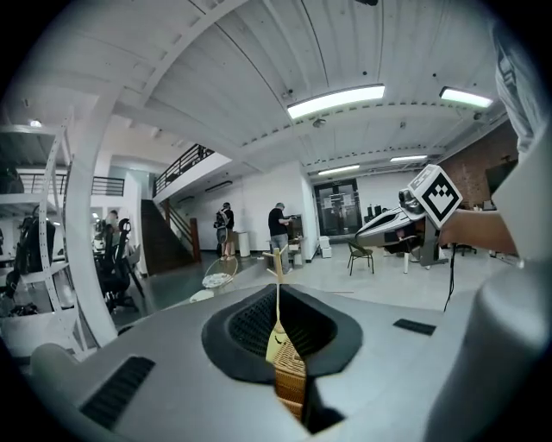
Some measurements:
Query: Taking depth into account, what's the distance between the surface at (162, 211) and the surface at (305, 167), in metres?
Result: 5.84
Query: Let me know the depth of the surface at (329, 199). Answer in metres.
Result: 5.29
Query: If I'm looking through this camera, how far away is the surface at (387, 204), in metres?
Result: 4.16
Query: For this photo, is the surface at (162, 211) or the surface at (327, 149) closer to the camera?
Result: surface at (327, 149)
